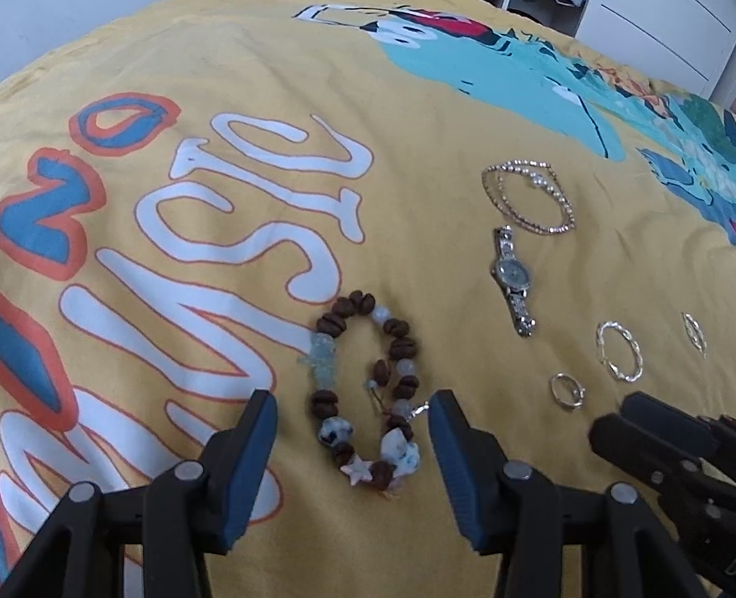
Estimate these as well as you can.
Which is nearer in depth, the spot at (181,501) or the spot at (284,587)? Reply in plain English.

The spot at (181,501) is closer to the camera.

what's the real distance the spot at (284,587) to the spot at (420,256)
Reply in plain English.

That's roughly 15.8 centimeters.

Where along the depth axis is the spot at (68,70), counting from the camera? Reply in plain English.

Close to 27.6 centimeters.

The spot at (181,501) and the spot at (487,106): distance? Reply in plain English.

Roughly 36.7 centimeters.

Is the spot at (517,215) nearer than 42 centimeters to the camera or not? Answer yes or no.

Yes

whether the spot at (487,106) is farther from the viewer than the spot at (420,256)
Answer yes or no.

Yes

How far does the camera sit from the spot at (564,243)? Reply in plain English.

That's 22.2 centimeters.

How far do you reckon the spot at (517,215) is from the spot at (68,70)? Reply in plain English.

~50.0 centimeters

